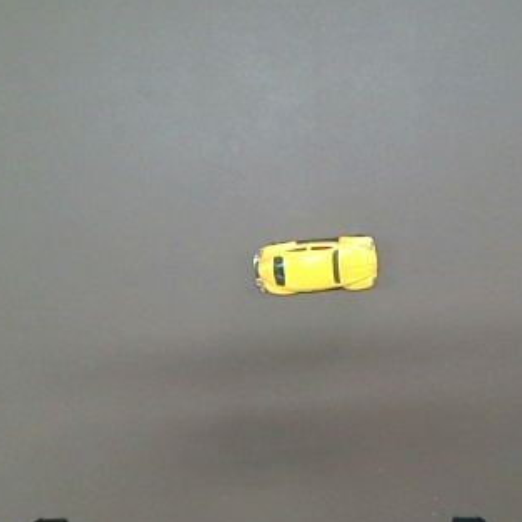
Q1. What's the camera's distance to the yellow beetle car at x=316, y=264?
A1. 55.9 cm

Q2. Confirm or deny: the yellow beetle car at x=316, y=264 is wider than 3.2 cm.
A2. Yes

